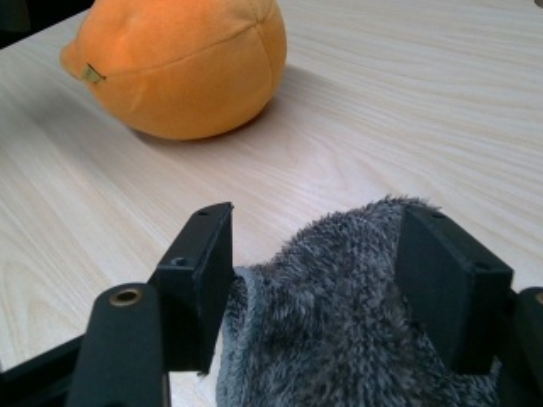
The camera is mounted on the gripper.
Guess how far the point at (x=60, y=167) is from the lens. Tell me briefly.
11.3 inches from the camera.
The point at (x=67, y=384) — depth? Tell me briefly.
2.5 inches.
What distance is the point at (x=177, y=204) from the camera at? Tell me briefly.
9.2 inches, roughly.
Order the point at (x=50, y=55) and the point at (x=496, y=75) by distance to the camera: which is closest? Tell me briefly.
The closer one is the point at (x=496, y=75).
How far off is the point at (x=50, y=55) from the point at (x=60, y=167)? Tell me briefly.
Best guess: 10.0 inches.
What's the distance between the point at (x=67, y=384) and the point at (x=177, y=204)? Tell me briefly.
Looks like 6.9 inches.
